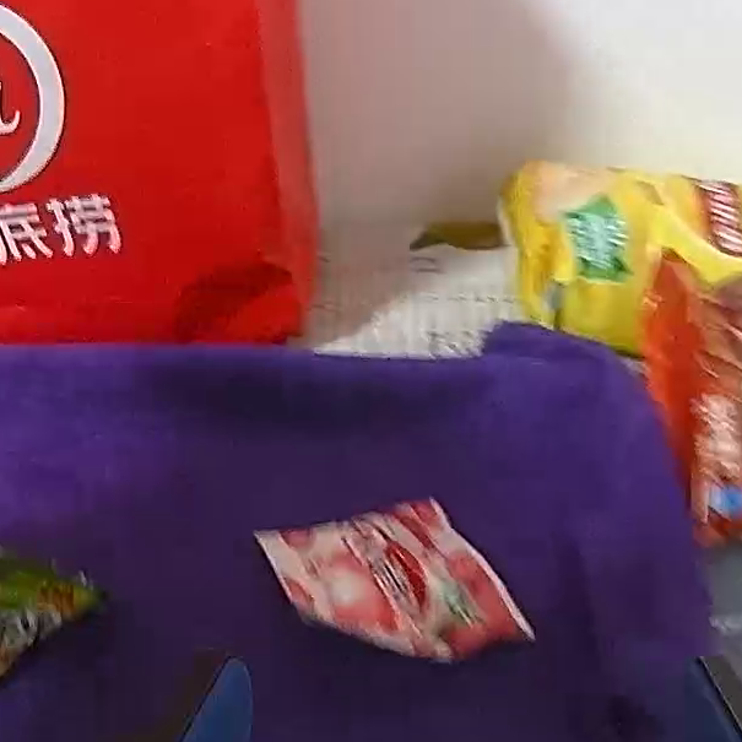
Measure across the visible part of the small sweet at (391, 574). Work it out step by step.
Real size ≈ 5.1 cm
Edges: (379, 512), (408, 654)
Size in pixels = √((408 - 379)² + (654 - 512)²) = 145 px
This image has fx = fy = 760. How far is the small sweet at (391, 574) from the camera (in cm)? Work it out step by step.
Depth = focal length × real size / size in pixels = 760 × 5.1 / 145 = 26.7 cm
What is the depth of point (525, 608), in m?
0.261
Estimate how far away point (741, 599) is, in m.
0.270
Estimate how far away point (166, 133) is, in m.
0.230
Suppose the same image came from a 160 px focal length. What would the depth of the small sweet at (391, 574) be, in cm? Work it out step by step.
Depth = focal length × real size / size in pixels = 160 × 5.1 / 145 = 5.6 cm
